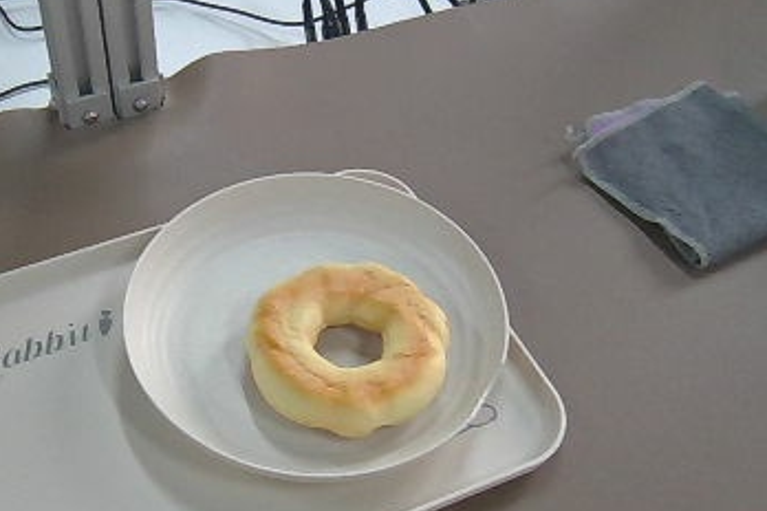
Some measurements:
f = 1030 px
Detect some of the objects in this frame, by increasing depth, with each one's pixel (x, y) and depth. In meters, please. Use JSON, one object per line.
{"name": "ring-shaped bread", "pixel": [287, 371], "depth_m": 0.492}
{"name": "white plate", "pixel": [190, 296], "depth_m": 0.553}

